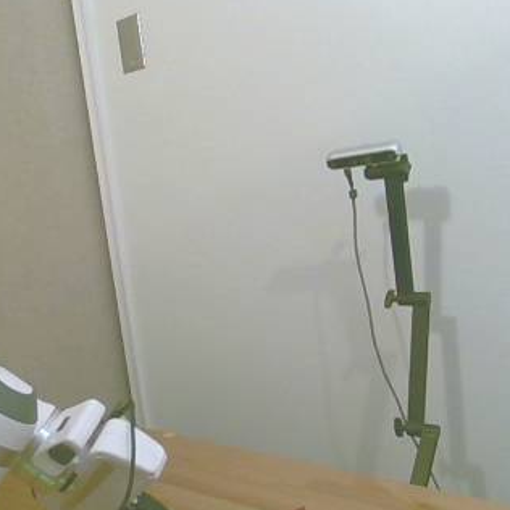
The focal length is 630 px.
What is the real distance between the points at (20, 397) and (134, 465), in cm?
13.4
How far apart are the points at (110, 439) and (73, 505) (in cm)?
14.3
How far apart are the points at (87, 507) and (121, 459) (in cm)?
12.2
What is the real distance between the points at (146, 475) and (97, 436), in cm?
6.3
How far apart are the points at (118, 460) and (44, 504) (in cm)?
17.0
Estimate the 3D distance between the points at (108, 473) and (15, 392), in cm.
14.3
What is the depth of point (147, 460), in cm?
63.1
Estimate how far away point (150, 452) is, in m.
0.64
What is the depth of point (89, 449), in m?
0.63
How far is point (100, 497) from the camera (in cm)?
69.2
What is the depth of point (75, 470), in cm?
65.9
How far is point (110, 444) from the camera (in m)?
0.63
